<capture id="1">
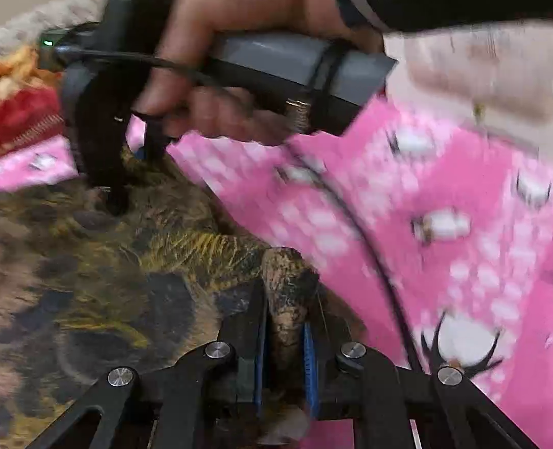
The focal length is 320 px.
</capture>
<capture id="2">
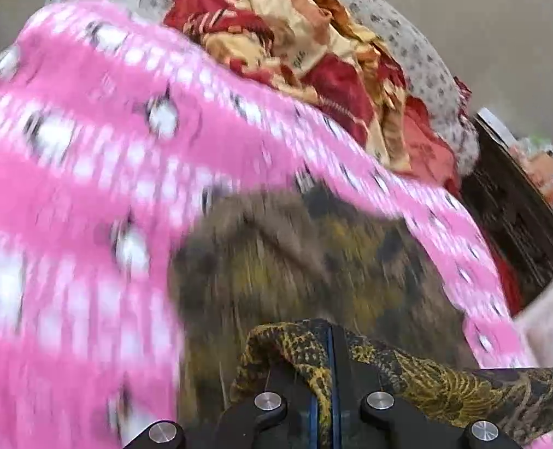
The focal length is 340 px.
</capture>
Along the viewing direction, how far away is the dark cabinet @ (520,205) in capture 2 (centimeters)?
By my estimate, the dark cabinet @ (520,205) in capture 2 is 116.7 centimeters from the camera.
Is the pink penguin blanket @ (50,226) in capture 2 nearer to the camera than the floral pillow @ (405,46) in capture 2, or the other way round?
Comparing the floral pillow @ (405,46) in capture 2 with the pink penguin blanket @ (50,226) in capture 2, the nearer to the camera is the pink penguin blanket.
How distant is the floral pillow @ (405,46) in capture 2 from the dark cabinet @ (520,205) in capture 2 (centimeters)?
Between the dark cabinet @ (520,205) in capture 2 and the floral pillow @ (405,46) in capture 2, the distance is 83.3 centimeters.
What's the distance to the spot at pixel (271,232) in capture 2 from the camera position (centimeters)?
The spot at pixel (271,232) in capture 2 appears at a camera distance of 33.1 centimeters.
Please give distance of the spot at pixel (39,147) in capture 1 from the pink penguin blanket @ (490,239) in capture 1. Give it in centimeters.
The real-world distance between the spot at pixel (39,147) in capture 1 and the pink penguin blanket @ (490,239) in capture 1 is approximately 56.9 centimeters.
